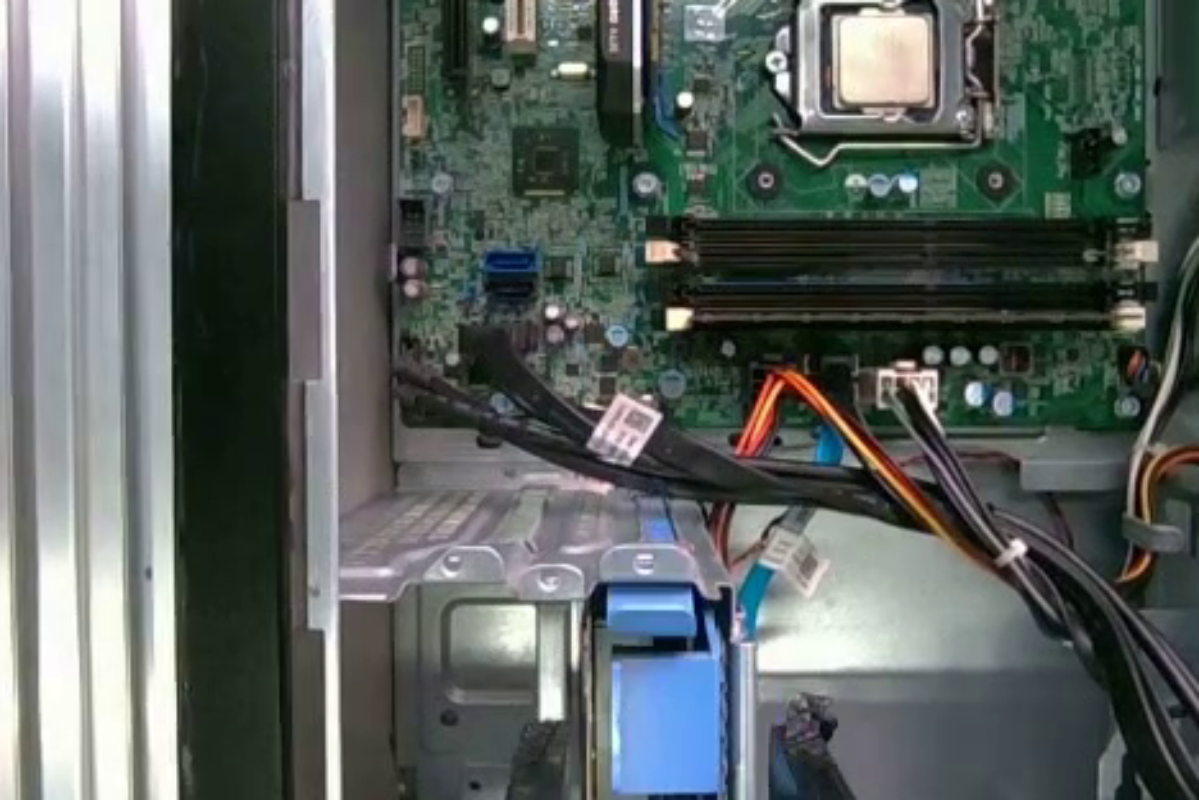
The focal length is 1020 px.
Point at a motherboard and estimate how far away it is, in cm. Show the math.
Pixel: (774, 19)
Endpoints: (400, 83), (1149, 83)
Apparent size = 1149 - 400 = 749 px
Physical size ≈ 24.4 cm
Depth = focal length * physical size / apparent size = 1020 * 24.4 / 749 = 33.2 cm
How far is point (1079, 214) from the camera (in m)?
0.327
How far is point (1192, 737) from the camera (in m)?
0.252
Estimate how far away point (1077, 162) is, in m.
0.325
